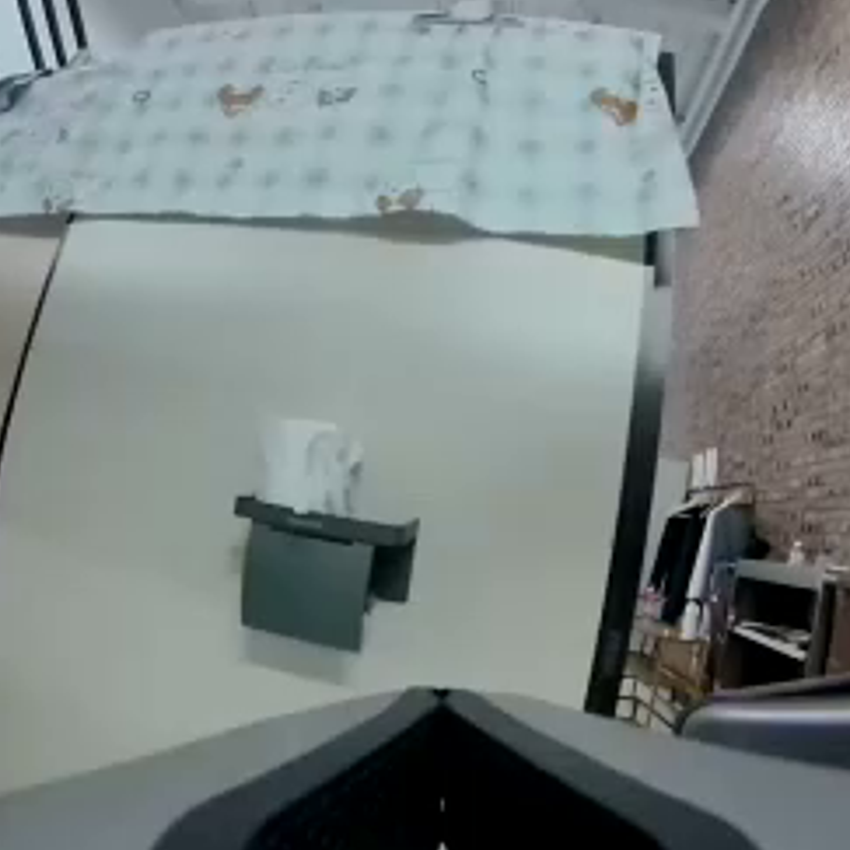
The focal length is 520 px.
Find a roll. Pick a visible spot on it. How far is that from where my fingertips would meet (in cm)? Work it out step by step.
Where the fingertips would meet: pixel (471, 671), depth ≈ 11.0 cm
Roll: pixel (320, 466), depth ≈ 54.6 cm
Ahead = object depth − fingertip depth = 54.6 − 11.0 = 43.6 cm
Right of the fingertips ≈ -13.0 cm
Down from the fingertips ≈ -1.3 cm
Total distance = √(ahead² + right² + down²) = √(43.6² + (-13.0)² + (-1.3)²) = 45.5 cm
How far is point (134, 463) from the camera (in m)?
0.650
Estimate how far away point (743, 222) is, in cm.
367.8
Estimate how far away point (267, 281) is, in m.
0.674
